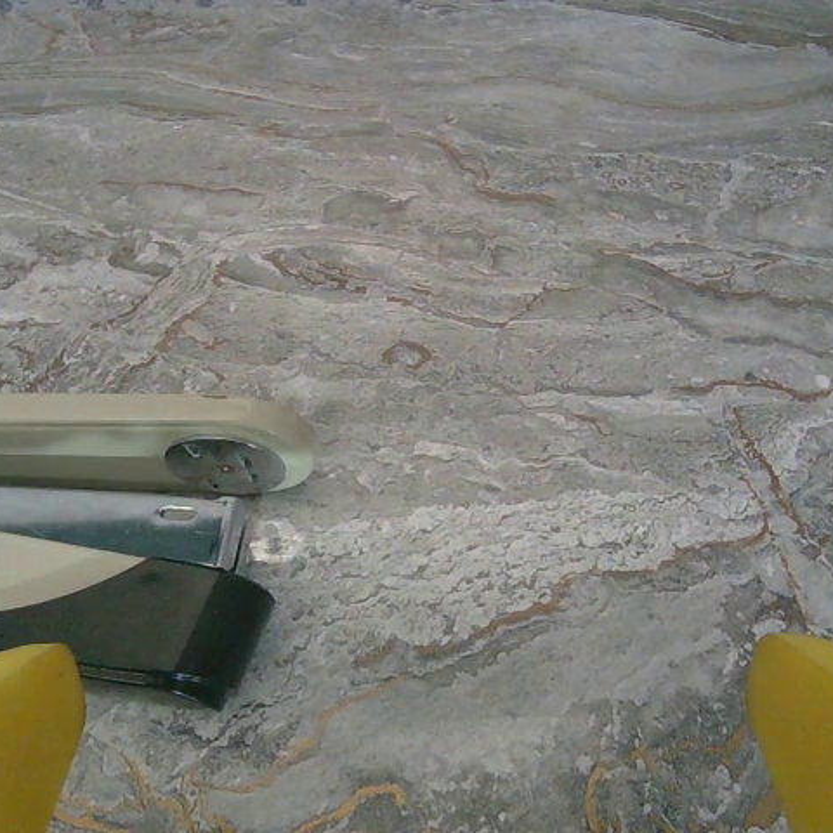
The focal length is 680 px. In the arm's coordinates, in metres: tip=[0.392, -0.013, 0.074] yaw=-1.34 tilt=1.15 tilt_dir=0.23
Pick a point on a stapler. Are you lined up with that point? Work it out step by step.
Stapler: at (21, 519)
Spot straight below the gripper: (418, 775)
Gap right in the image ≈ -0.085 m
Gap up in the image ≈ 0.045 m
Image right, in the arm's axes = (cos(yaw), sin(yaw)) = (cos(-1.34), sin(-1.34)) = (0.229, -0.973)
Image up, in the arm's axes = (-sin(yaw), cos(yaw)) = (0.973, 0.229)
Move = gap right · image right + gap up · image up = -0.085 · (0.229, -0.973) + 0.045 · (0.973, 0.229) = (0.024, 0.093) m
New position = tip + move = (0.392, -0.013) + (0.024, 0.093) = (0.416, 0.080) m
Distance to move = √(0.024² + 0.093²) = 0.096 m
Lined up (within 0.02 m)? 0.096 ≥ 0.02, so no
